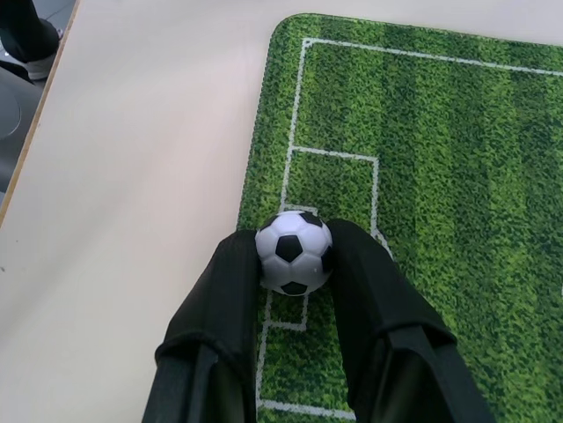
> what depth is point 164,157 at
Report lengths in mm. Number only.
122
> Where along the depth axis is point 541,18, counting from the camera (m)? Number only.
0.141
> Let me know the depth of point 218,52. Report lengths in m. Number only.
0.134
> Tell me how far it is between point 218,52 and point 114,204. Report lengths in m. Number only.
0.069
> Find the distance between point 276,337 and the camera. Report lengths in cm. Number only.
9.7
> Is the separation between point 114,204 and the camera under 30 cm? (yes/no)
yes
